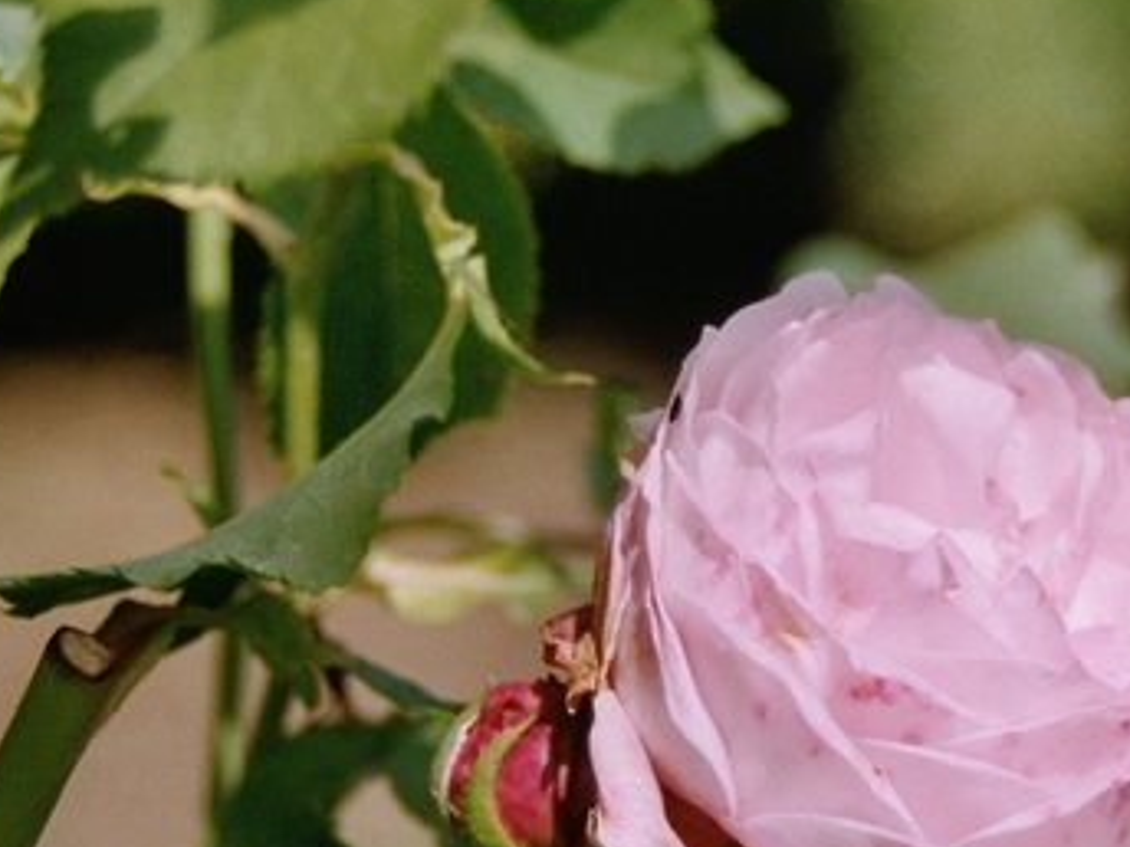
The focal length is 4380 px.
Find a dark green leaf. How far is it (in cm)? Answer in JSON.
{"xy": [336, 480], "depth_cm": 45.7}
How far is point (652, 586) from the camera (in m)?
0.447
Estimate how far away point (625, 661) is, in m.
0.451
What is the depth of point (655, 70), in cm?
59.1
